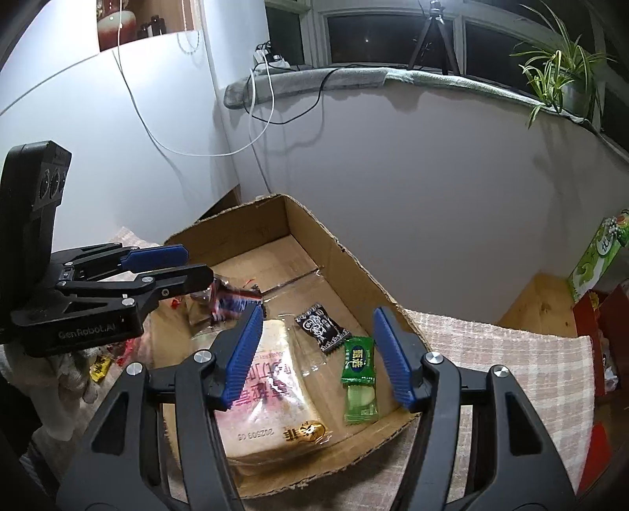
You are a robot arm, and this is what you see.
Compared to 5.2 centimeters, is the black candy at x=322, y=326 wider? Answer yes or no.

no

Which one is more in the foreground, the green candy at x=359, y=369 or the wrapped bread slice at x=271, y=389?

the wrapped bread slice

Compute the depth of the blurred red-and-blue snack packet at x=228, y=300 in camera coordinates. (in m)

0.195 meters

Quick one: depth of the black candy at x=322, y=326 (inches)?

8.0 inches

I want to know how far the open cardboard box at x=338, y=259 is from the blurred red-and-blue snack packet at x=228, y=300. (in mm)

103 millimeters

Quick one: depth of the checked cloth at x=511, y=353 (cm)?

15.8 centimeters

